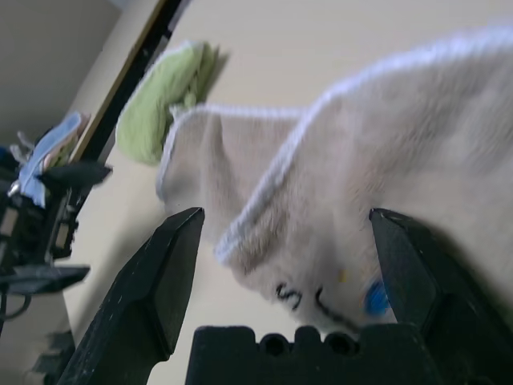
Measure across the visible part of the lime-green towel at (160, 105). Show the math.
Physical span ≈ 17.3 cm
Edge pixels: (127, 156), (203, 41)
Span in the image = √((203 - 127)² + (156 - 41)²) = 138 px
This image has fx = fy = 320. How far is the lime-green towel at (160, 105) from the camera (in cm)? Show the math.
Distance = focal length × physical span / span in the image = 320 × 17.3 / 138 = 40.1 cm
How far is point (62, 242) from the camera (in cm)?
27.1
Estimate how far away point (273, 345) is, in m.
0.072
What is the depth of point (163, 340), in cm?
8.6
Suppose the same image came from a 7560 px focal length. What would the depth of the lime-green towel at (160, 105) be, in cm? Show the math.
Distance = focal length × physical span / span in the image = 7560 × 17.3 / 138 = 947.7 cm
